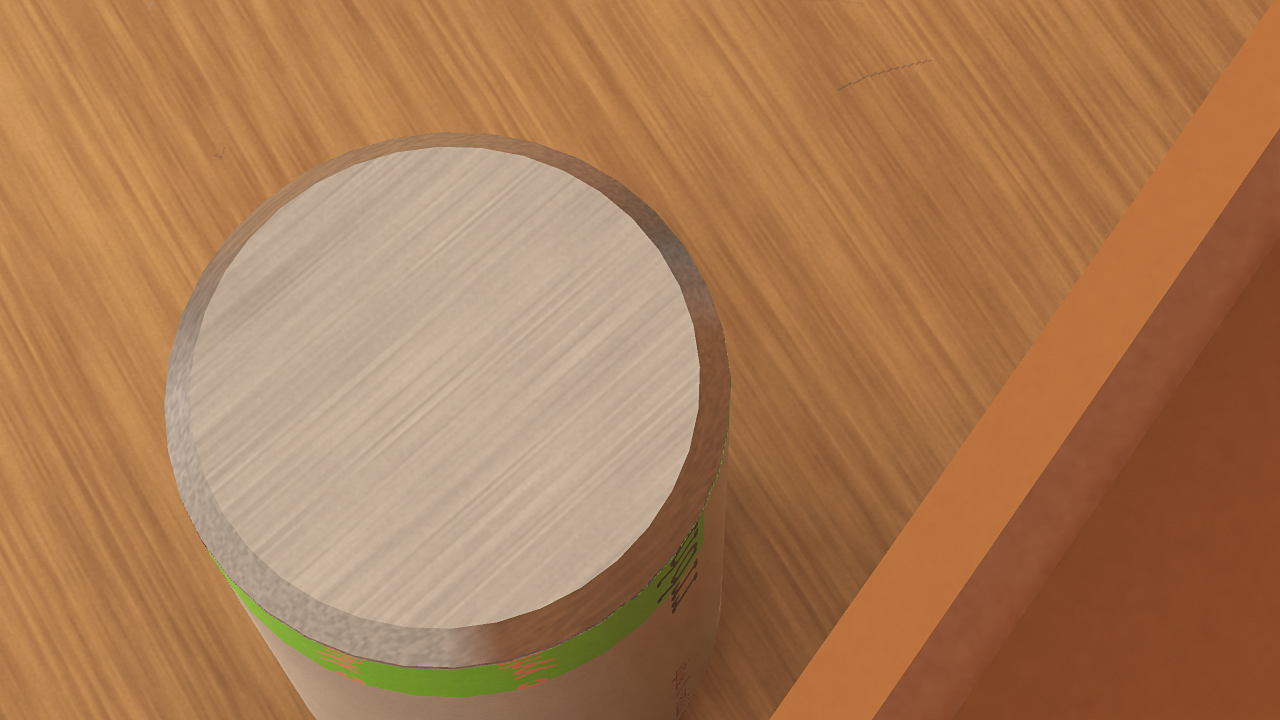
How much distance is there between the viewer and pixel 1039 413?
27.3cm

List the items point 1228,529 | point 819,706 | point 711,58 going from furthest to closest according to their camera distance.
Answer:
point 711,58
point 1228,529
point 819,706

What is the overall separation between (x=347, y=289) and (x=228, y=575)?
0.04 meters

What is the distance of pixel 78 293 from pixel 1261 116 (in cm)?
24.4

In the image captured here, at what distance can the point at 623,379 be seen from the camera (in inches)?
13.32

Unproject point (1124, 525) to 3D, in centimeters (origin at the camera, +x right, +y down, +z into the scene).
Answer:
(8.2, 2.8, 44.1)

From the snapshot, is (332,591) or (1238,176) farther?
(332,591)

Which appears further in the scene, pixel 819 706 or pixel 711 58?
pixel 711 58

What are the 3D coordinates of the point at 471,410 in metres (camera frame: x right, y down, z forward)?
(-0.022, 0.006, 0.337)

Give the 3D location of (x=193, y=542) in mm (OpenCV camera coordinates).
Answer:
(-76, 31, 446)

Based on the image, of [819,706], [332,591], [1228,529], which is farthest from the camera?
[1228,529]

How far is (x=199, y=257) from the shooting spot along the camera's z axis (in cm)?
46.4

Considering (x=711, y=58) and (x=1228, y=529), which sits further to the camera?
(x=711, y=58)

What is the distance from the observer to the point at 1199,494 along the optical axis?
44.3 centimetres

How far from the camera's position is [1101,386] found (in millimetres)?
273

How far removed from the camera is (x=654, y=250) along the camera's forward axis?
0.34 meters

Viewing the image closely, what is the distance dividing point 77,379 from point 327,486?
0.447 feet

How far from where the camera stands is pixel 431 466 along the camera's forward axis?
33.5 cm

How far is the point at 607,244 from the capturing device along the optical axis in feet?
1.13

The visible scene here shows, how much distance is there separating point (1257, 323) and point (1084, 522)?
4.9cm

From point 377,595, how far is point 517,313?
0.136 ft

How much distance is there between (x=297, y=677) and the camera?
379 mm

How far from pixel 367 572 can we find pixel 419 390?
0.03m
